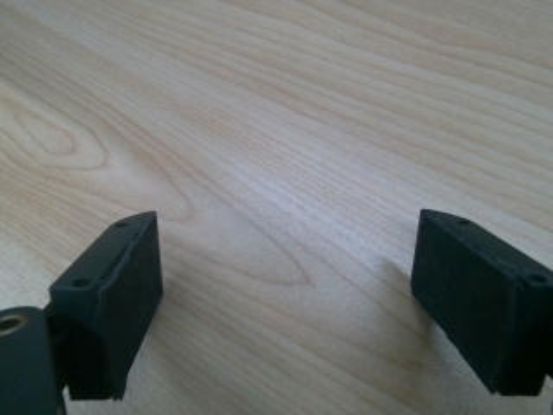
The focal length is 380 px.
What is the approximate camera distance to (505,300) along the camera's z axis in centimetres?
6.4

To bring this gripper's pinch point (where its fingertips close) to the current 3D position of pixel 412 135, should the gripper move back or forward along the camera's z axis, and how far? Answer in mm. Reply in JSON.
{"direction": "forward", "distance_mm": 22}

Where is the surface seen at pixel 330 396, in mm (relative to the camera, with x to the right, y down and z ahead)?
(13, 46, 92)

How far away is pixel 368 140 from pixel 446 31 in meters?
0.074

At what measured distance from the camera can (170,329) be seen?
9.8 centimetres

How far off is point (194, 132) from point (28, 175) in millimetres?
57

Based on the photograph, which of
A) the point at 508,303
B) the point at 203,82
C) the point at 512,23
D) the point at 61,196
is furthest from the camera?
the point at 512,23

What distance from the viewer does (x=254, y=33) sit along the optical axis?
0.160m

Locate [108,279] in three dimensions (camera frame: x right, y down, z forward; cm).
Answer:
(-2.9, 1.2, 6.2)

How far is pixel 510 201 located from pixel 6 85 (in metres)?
0.185

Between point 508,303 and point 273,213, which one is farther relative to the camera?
point 273,213

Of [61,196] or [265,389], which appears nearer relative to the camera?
[265,389]

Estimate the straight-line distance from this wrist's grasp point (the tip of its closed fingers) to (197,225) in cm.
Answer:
2.6

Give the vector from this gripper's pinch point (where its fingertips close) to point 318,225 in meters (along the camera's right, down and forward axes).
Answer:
(0.010, -0.001, 0.002)

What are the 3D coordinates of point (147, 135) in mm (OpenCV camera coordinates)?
(-45, -25, 130)

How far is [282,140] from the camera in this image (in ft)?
0.429

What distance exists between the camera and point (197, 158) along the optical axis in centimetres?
12.6

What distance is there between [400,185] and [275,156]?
4.2 centimetres

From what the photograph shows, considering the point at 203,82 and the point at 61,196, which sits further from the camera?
the point at 203,82

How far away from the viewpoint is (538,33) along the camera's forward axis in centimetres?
16.7

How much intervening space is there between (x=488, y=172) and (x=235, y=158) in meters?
0.084

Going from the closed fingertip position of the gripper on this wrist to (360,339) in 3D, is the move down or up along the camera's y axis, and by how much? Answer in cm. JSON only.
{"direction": "down", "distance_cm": 2.8}

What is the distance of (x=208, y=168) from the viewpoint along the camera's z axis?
124 millimetres

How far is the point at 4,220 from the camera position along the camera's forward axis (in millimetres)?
110

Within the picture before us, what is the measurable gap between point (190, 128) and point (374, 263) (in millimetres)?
76

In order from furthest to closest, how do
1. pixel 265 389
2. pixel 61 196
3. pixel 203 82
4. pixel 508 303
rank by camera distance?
pixel 203 82 → pixel 61 196 → pixel 265 389 → pixel 508 303

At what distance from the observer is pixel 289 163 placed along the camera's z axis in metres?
0.126
